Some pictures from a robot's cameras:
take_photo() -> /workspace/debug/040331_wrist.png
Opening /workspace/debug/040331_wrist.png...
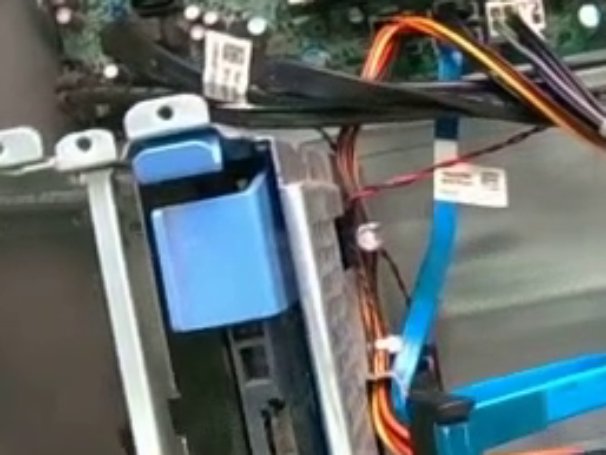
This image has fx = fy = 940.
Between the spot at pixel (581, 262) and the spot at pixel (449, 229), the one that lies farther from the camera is the spot at pixel (581, 262).
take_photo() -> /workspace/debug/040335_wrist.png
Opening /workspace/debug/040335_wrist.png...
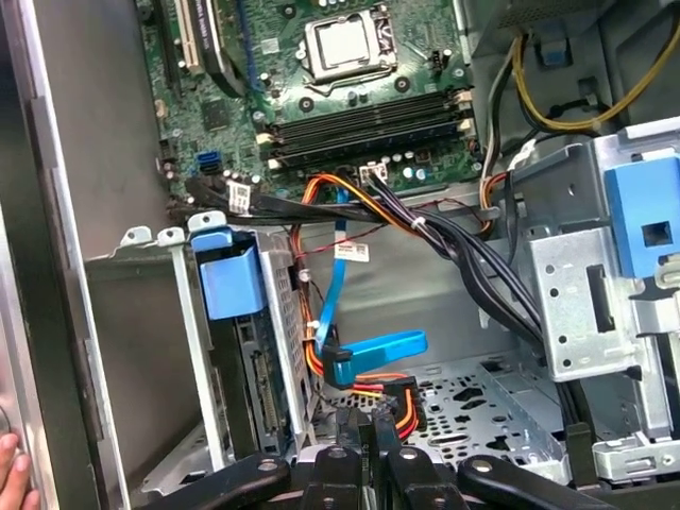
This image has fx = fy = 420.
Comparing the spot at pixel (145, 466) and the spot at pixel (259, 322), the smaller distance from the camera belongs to the spot at pixel (259, 322).
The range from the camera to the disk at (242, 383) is 194 mm.
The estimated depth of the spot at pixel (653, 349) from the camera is 174 mm.
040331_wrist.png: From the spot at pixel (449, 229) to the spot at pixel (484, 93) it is 43 mm.
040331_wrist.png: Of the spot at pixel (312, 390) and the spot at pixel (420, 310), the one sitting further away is the spot at pixel (420, 310).
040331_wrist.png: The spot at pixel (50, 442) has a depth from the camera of 294 mm.
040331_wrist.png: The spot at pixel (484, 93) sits 275 mm from the camera.
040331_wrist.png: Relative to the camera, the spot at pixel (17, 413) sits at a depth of 281 mm.
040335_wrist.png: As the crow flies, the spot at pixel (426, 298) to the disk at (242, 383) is 188 mm.
